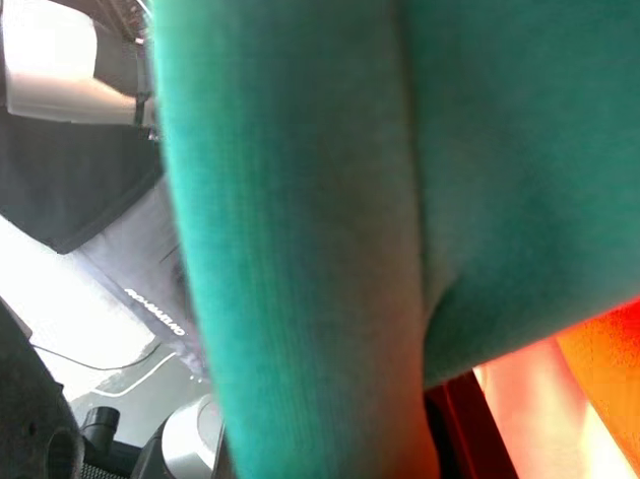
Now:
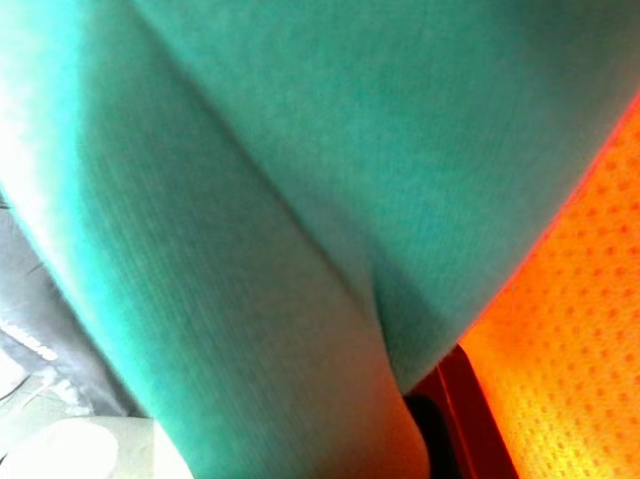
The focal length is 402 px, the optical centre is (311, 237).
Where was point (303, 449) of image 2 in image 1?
out of view
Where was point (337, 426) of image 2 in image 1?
out of view
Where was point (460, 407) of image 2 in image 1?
on the gripper
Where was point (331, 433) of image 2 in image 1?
out of view
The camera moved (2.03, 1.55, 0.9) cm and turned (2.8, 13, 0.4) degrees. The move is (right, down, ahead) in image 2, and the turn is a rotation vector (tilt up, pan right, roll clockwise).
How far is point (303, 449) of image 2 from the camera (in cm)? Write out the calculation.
Same point in image 1: out of view, so can't triangulate
Depth ≈ 4.4 cm
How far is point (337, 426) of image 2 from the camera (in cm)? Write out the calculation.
Same point in image 1: out of view, so can't triangulate
Depth ≈ 4.7 cm
